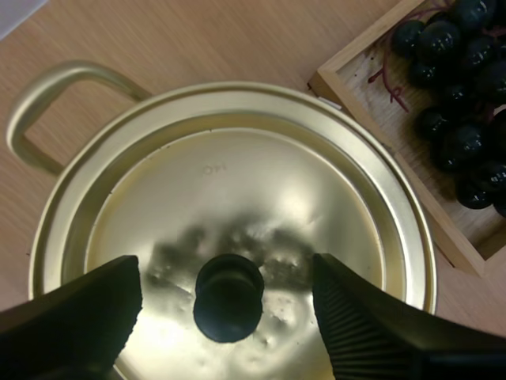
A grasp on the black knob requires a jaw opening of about 2.1 cm.
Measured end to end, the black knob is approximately 3.1 cm.
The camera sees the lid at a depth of 13.4 cm.
